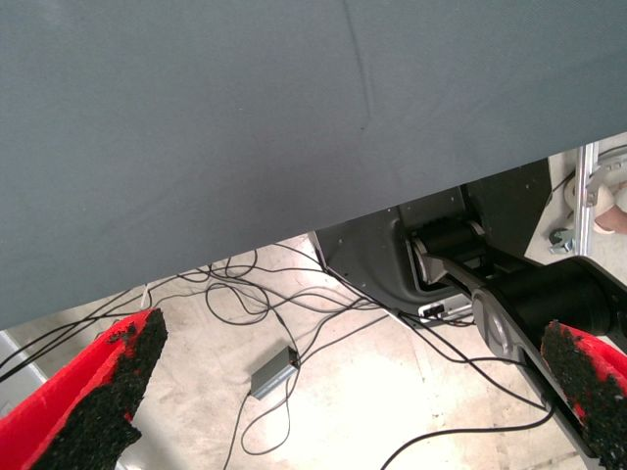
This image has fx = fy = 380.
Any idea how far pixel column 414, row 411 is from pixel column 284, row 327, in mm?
815 mm
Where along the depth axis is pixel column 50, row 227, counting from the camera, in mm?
278 mm
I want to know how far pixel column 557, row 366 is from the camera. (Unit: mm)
93 mm
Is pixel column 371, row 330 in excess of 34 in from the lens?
yes
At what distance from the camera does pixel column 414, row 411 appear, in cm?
180.1 cm
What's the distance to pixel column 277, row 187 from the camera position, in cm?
29.0 cm
